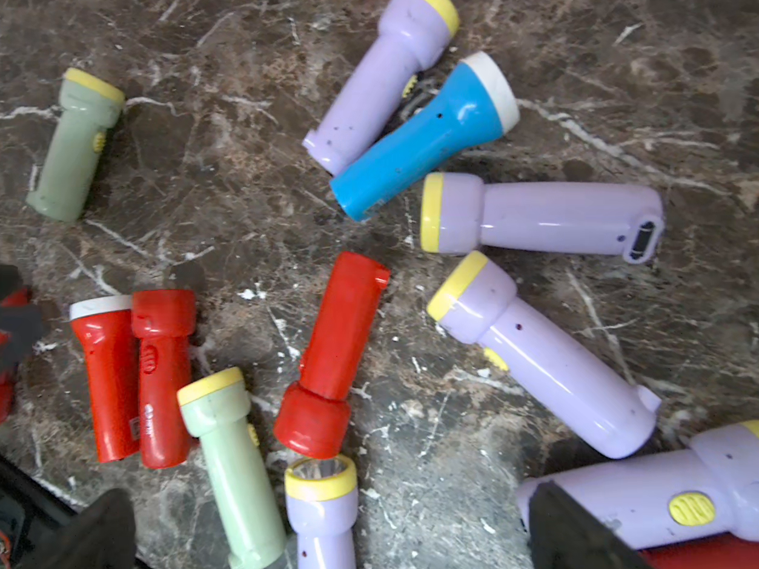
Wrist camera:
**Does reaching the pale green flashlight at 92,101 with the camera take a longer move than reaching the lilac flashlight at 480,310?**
yes

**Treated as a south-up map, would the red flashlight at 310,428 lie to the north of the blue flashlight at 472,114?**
yes

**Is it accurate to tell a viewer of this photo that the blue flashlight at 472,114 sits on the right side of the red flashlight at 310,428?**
yes

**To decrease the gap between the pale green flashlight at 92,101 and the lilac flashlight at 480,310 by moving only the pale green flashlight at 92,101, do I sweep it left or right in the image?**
right

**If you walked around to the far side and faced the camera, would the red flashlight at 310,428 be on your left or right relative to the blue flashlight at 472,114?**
right

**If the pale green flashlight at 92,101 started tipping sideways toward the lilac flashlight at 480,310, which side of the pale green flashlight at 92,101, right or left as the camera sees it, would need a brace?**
right

